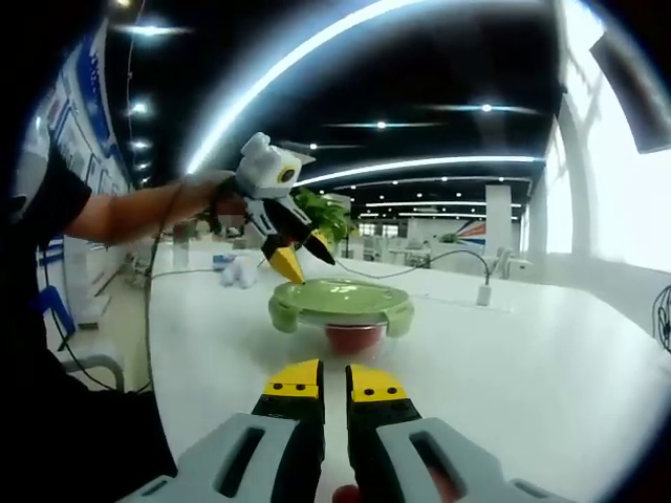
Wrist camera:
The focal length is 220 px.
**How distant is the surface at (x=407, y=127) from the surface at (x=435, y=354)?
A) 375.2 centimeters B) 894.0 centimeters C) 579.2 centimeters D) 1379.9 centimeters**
A

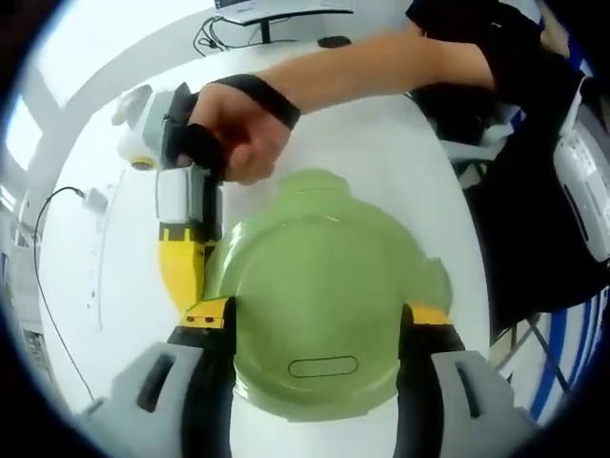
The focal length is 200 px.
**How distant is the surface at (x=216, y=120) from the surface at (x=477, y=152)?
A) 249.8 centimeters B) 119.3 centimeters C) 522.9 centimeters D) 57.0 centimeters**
D

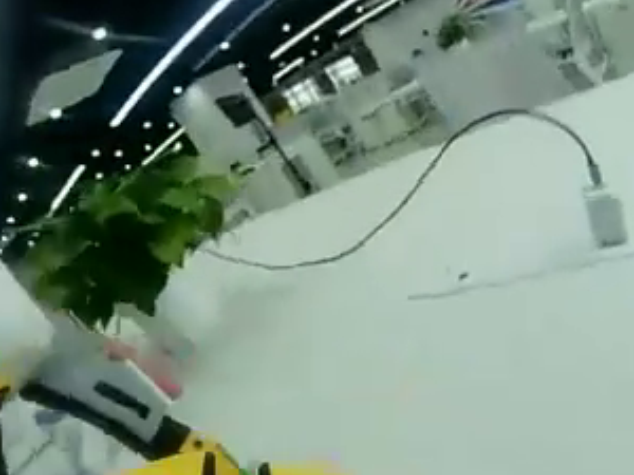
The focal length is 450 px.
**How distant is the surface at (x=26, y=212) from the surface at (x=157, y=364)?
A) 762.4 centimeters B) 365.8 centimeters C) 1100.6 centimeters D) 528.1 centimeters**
D

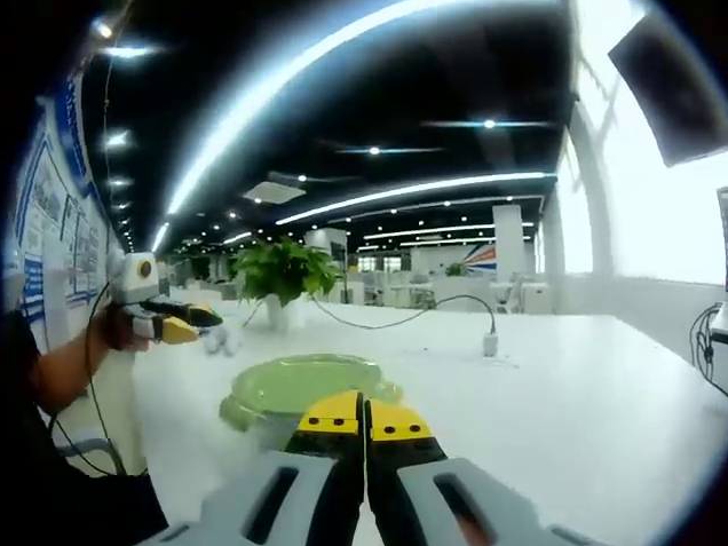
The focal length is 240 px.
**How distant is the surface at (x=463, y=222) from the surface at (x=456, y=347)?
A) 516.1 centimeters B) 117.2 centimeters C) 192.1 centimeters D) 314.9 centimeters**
A

